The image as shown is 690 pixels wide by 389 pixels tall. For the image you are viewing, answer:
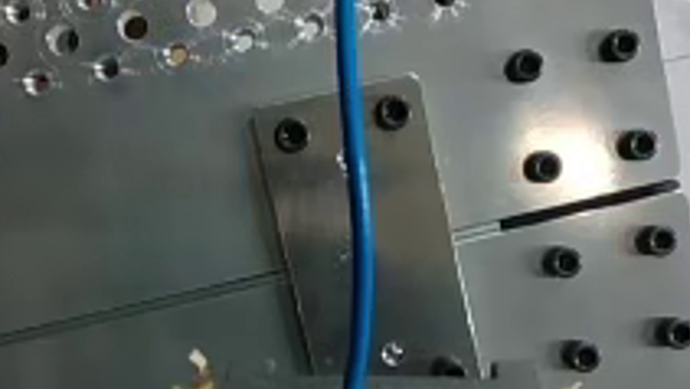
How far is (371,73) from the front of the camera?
29.5cm

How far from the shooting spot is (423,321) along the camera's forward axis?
29.2 centimetres

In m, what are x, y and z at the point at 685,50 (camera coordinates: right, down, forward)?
(0.107, -0.045, 0.315)

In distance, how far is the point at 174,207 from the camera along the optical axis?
291 mm

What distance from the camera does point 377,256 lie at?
291 mm

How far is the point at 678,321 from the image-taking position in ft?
0.975

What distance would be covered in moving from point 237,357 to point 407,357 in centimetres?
5.1

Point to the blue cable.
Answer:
[358,161]

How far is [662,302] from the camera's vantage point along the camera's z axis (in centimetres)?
30.0

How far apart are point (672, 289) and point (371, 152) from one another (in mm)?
103

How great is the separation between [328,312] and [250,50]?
8.0 cm

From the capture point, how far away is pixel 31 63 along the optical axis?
0.288 metres

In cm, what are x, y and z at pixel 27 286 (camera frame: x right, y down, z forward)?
(-9.2, 2.7, 28.8)

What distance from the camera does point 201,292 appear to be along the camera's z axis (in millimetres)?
294

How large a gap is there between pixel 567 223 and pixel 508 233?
0.060 feet
